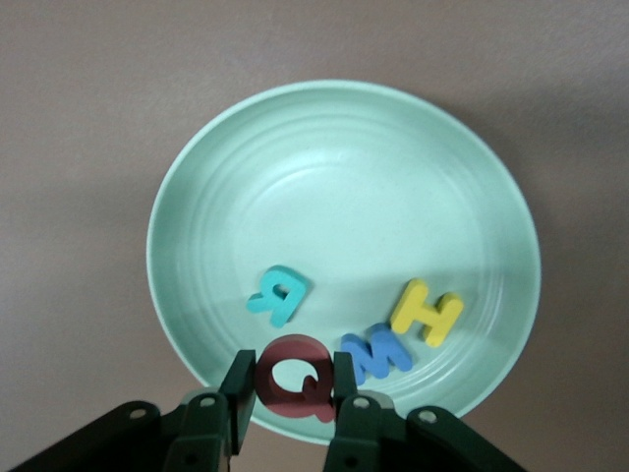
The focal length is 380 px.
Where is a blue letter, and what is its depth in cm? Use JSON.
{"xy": [385, 351], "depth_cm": 21.4}
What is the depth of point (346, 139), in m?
0.189
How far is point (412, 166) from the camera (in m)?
0.187
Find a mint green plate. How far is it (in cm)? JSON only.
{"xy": [350, 184], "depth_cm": 19.7}
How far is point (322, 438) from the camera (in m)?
0.222
